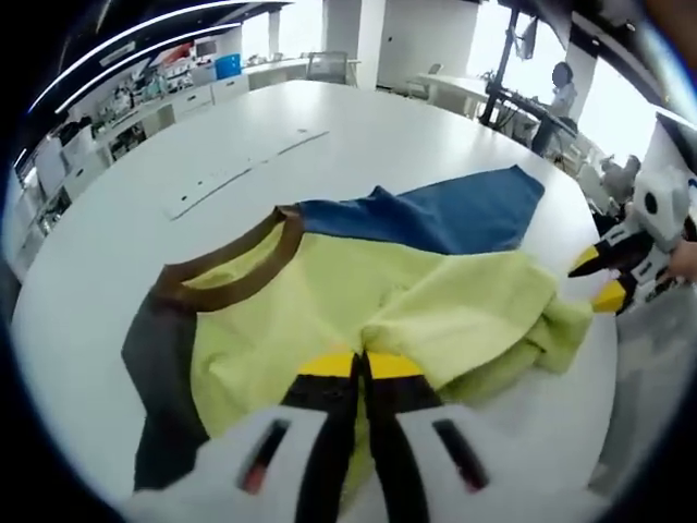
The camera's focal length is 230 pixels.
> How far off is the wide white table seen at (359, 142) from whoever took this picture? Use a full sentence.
In this image, the depth of the wide white table seen at (359, 142) is roughly 0.344 meters.
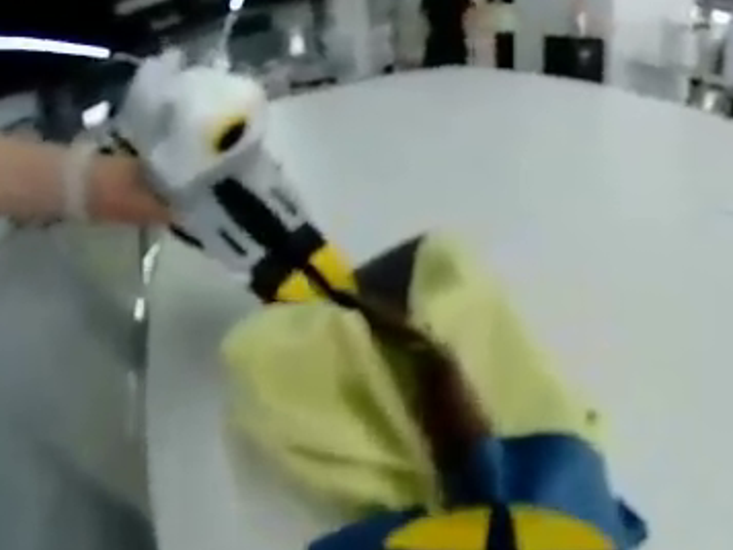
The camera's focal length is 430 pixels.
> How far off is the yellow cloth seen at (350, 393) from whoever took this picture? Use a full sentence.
In this image, the depth of the yellow cloth seen at (350, 393) is roughly 0.186 meters.
